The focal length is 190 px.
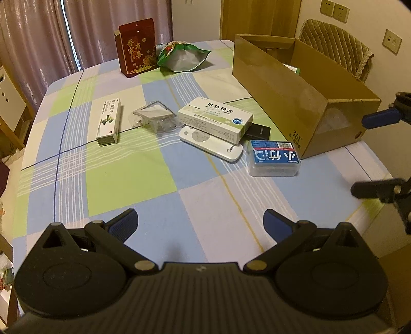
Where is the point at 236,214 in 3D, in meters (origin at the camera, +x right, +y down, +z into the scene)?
(0.048, 0.067, 0.246)

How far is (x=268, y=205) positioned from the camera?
0.830ft

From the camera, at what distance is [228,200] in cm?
25.9

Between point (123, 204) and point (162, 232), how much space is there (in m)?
0.071

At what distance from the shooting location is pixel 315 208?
9.68 inches

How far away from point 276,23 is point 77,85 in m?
0.930

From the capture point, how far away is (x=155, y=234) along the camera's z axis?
22.9 centimetres

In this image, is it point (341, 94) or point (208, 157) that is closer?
point (208, 157)

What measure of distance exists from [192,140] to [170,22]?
4.456 ft

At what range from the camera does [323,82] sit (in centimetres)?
39.3

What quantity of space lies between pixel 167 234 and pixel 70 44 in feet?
4.919

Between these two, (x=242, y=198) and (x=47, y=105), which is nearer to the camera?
(x=242, y=198)

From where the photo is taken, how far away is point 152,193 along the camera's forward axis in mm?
265

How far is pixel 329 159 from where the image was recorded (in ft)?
0.994

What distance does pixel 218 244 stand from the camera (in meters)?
0.221

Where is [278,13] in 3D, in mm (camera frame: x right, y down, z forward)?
(382, -747, 671)

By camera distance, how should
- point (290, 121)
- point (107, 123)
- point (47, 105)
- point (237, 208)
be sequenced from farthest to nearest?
point (47, 105) > point (107, 123) > point (290, 121) > point (237, 208)

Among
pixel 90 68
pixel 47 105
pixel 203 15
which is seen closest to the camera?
pixel 47 105

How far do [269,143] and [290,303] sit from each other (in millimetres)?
270

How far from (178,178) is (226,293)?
23.9 cm

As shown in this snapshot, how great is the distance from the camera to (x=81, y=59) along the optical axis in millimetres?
1087

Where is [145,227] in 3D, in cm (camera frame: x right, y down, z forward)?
(-7.3, 8.3, 23.4)

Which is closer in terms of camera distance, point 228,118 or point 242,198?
point 242,198
